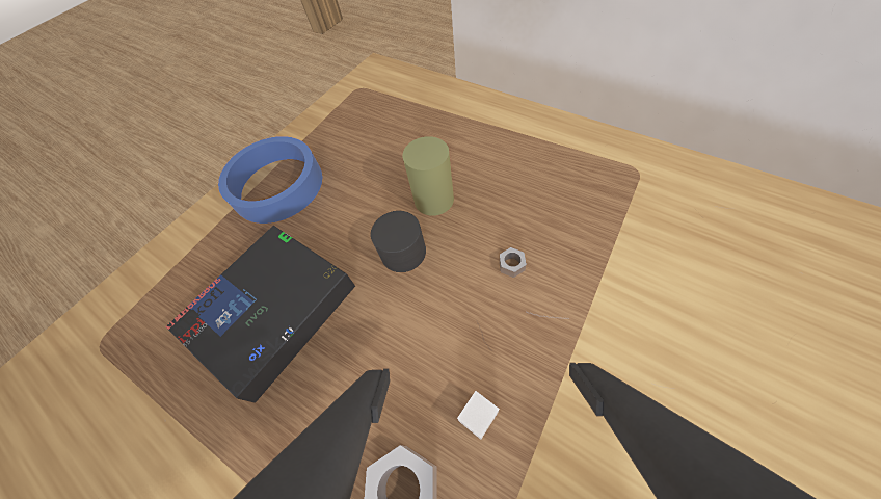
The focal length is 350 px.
- the box located at x=261, y=313 left/right from fingers: 15 cm left
- the nut located at x=514, y=256 along-axis offset from the fingertips: 16 cm
- Fingers up or down in cam image for the cylinder located at x=399, y=241: Up
- in-plane offset from the tool axis to the nut located at x=393, y=460: 4 cm left; 9 cm down
- gap fingertips the cylinder located at x=429, y=175: 18 cm
